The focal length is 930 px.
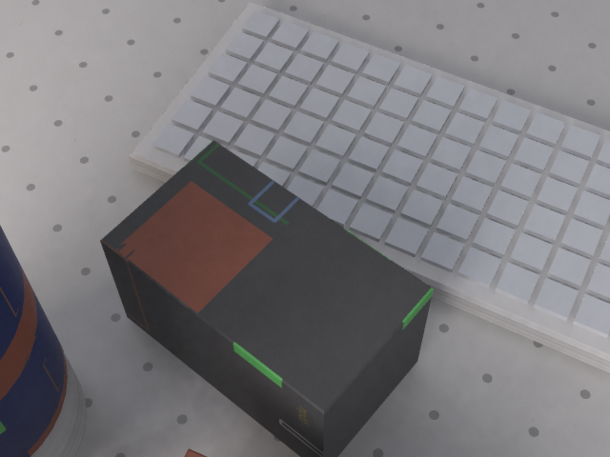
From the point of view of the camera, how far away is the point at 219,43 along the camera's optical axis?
1.732 feet

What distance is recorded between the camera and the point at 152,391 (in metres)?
0.43

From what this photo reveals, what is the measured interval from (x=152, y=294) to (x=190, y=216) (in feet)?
0.12

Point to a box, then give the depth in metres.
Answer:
[269,300], 0.372 metres

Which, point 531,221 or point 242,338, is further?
point 531,221

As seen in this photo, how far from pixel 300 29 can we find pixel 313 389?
0.817ft

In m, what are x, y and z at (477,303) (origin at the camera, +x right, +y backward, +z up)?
(0.081, -0.436, -0.035)

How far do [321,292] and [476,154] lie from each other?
14.7cm

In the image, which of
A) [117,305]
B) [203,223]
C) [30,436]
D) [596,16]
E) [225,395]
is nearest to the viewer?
[30,436]

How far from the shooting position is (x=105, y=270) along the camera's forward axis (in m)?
0.46

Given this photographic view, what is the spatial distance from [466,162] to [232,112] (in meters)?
0.13

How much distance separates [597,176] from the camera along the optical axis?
471mm

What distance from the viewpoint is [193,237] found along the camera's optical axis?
38.9 cm

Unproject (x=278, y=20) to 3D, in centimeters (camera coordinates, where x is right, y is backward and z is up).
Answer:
(-1.5, -53.4, 12.0)

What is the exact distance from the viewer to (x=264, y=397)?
1.258ft

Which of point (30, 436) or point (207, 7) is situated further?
point (207, 7)

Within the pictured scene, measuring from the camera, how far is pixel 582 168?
47.4 centimetres

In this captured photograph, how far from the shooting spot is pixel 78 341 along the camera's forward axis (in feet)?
1.45
